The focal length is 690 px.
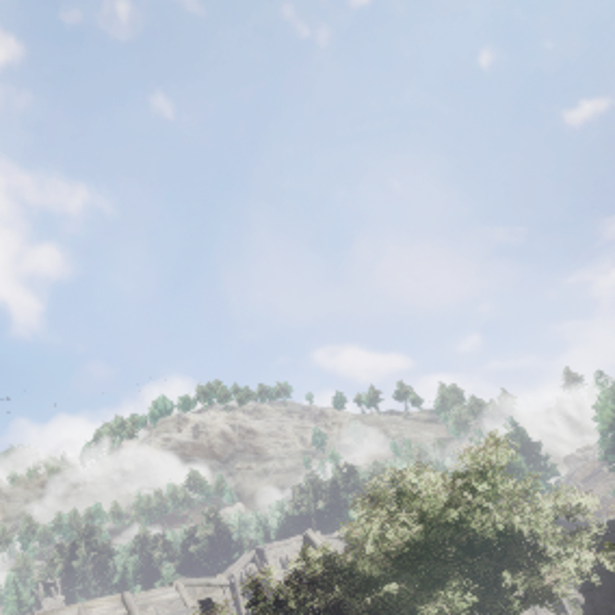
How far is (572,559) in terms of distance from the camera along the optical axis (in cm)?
2042

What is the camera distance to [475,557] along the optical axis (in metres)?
22.4

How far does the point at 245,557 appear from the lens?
52.3m

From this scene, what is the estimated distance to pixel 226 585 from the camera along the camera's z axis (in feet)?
106

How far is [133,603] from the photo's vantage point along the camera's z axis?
2928 centimetres

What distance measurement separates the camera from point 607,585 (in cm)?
2563

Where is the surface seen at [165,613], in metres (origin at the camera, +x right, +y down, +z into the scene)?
(-6.37, 13.42, 28.81)

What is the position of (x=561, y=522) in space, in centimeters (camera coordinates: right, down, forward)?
(1409, 1279, 4264)

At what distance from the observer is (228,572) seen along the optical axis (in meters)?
53.5

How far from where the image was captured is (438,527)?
74.1 feet

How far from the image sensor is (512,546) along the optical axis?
69.0 feet
